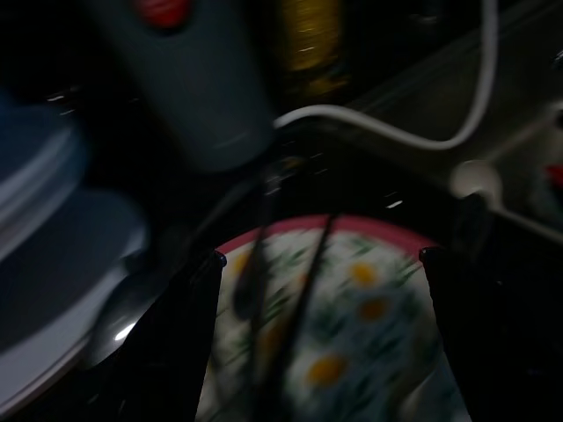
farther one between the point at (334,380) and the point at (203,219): point at (203,219)
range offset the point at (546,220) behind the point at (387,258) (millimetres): 237
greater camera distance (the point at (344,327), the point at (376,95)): point at (376,95)
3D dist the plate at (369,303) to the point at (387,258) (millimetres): 30
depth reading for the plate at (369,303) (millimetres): 196
